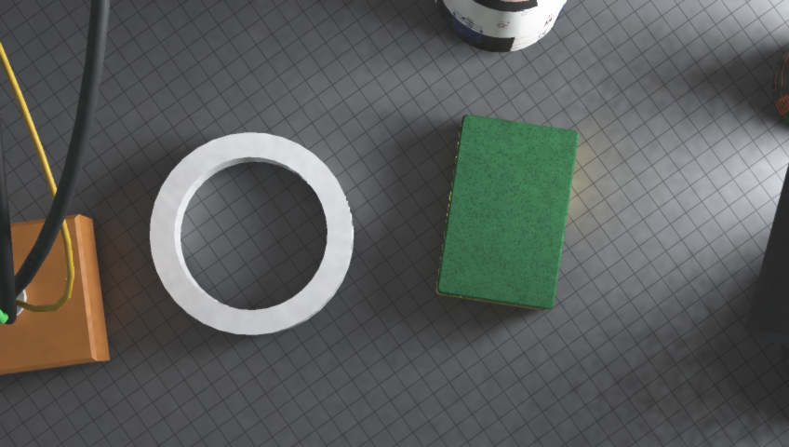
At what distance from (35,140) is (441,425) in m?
0.256

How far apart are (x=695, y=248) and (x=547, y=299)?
8.8cm

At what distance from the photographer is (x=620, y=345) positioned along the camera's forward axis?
0.937 metres

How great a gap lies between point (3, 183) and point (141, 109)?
14.4cm

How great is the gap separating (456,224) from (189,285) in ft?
0.444

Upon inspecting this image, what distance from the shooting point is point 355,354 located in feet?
3.078

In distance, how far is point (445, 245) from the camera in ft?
2.986

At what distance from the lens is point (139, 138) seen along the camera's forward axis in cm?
94.6

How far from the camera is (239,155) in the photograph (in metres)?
0.921

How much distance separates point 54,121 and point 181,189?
81mm

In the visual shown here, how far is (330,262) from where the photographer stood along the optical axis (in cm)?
91.7

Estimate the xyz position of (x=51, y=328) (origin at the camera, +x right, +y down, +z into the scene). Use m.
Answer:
(-0.166, 0.051, 0.898)

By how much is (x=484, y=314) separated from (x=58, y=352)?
0.213m

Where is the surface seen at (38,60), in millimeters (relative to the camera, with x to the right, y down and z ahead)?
(-182, -84, 949)

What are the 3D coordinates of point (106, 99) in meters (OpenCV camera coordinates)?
(-0.147, -0.063, 0.947)

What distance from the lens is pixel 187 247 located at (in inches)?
37.10

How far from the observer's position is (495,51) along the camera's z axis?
3.083 ft

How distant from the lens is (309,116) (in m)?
0.946
